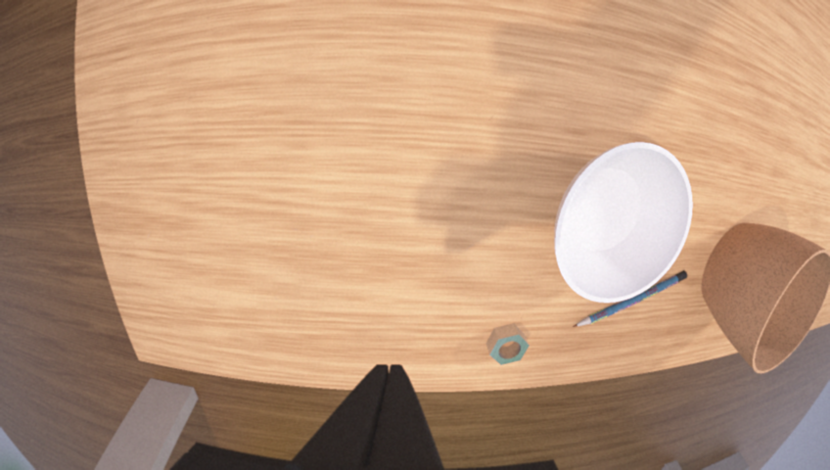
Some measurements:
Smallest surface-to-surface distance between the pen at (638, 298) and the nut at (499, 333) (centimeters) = 4.7
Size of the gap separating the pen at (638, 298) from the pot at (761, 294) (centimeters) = 3.0
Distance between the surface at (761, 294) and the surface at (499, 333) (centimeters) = 24.8
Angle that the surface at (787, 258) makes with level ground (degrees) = 88
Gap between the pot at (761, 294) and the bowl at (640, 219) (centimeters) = 8.8
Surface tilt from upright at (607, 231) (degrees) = 90
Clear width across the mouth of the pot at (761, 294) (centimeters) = 13.3
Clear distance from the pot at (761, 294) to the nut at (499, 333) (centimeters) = 20.5
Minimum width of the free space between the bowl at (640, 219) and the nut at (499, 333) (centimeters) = 6.8
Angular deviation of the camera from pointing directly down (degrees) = 23
